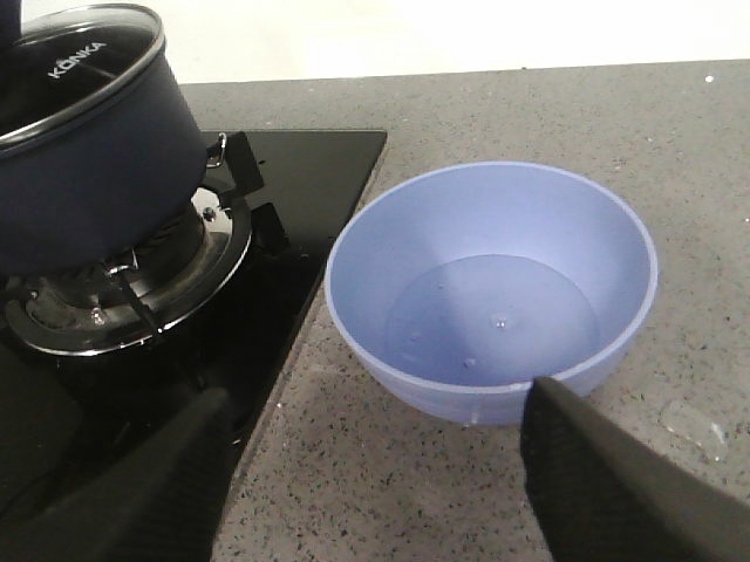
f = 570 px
Question: Which direction, left or right, aligns the end effector with the pot at (102, 149)?
Answer: Left.

Question: Would the gripper have to move left or right to meet the metal-looking lid at (76, 55)?
Answer: Left.

Question: Would the gripper still be short of the pot at (102, 149) after advancing 100 mm in the direction it points?
Answer: Yes.

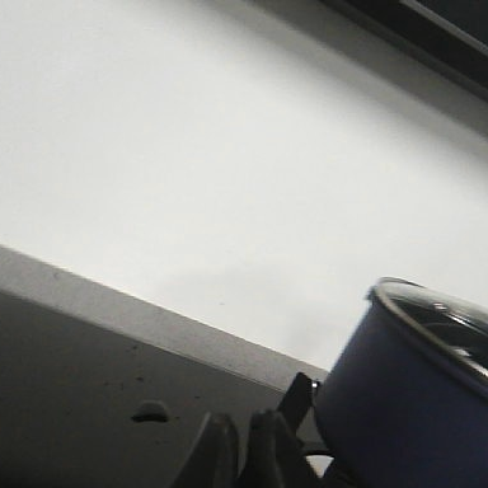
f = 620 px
Question: Which direction, left or right, aligns the end effector with the pot at (464, 422)?
Answer: Right.

Question: Would the gripper still be short of the pot at (464, 422) after advancing 80 mm in the direction it points?
Answer: Yes.

